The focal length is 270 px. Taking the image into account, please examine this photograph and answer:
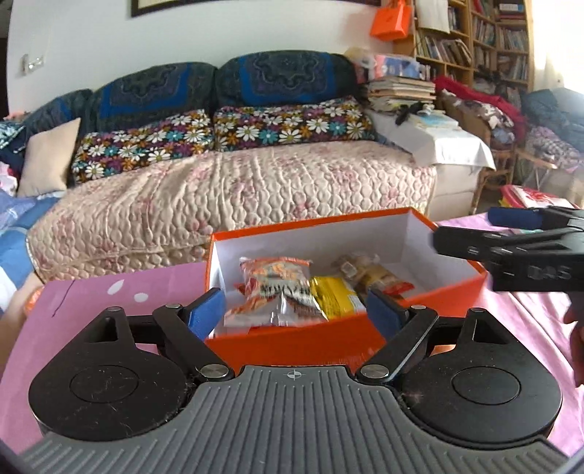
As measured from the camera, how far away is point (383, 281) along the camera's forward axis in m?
0.325

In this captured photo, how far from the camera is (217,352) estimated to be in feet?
0.649

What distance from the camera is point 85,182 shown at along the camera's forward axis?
89.7 cm

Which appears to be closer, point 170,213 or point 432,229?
point 432,229

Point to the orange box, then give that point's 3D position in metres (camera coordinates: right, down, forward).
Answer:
(292, 343), at (-0.005, 0.092, 0.208)

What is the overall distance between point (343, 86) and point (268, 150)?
68.6 cm

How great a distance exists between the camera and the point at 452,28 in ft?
4.567

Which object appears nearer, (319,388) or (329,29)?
(319,388)

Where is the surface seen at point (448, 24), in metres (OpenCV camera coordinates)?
(1.054, -1.445, 1.286)

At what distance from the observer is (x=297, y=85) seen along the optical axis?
1.313 m

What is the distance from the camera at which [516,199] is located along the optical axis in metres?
0.930

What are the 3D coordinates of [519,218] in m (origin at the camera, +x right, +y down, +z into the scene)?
(0.197, -0.010, 0.184)

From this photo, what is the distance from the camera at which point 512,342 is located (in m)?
0.060

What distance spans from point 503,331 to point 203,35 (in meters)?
1.784

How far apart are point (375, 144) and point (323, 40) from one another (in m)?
0.915

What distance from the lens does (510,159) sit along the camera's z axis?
1338mm

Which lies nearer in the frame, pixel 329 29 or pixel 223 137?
pixel 223 137

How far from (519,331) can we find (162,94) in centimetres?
157.5
